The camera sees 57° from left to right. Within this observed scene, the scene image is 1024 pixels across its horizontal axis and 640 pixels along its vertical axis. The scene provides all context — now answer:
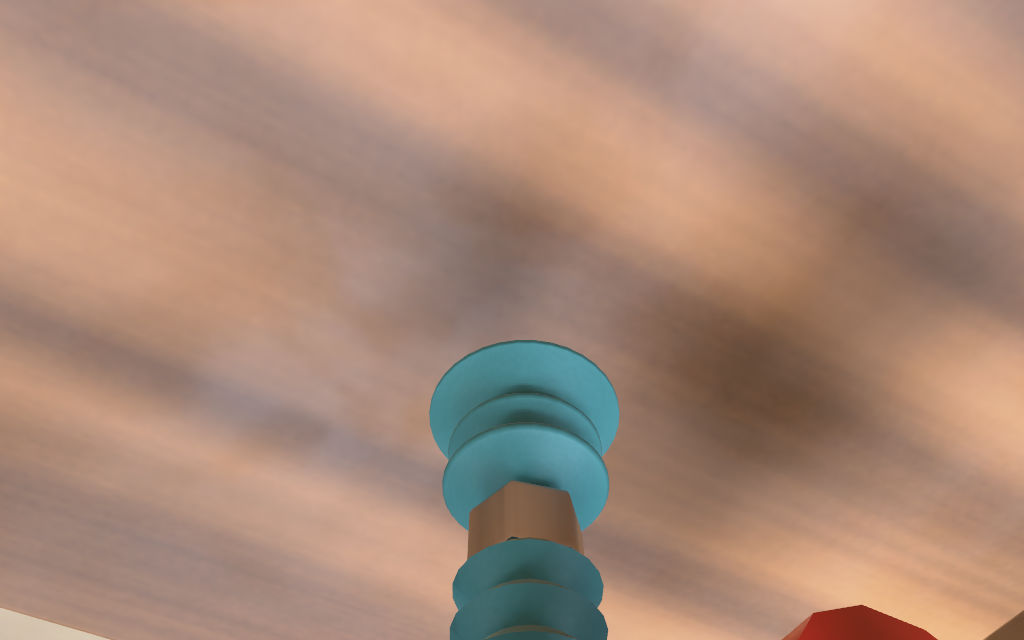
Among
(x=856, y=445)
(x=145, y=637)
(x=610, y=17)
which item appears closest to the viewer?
(x=610, y=17)

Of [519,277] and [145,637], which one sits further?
[145,637]

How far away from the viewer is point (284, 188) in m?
0.136

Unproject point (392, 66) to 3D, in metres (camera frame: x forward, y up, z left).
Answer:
(0.126, 0.034, 0.016)

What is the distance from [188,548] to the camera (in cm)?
18.0

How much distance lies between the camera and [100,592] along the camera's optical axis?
0.187 metres

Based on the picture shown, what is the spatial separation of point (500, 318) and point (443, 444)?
3.2 cm

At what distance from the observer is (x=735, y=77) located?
0.128 metres

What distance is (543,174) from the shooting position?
0.136 metres

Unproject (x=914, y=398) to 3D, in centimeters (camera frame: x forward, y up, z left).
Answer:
(16.3, -1.4, -6.9)

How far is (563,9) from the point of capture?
12.2 cm

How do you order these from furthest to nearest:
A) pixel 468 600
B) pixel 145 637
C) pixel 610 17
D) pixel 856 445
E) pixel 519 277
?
pixel 145 637 → pixel 856 445 → pixel 519 277 → pixel 610 17 → pixel 468 600

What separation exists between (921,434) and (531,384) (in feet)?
0.289

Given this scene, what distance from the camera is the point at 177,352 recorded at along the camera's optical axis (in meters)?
0.153

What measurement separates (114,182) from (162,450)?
0.172 feet

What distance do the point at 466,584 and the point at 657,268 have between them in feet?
0.215

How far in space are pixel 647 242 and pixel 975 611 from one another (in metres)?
0.119

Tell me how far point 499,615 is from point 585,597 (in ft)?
0.037

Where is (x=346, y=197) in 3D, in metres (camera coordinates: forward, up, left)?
(0.137, 0.018, 0.024)

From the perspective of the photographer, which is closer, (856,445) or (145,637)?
(856,445)

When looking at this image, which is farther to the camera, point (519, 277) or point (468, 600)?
point (519, 277)

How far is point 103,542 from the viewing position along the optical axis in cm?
17.9

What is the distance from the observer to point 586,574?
0.098 metres
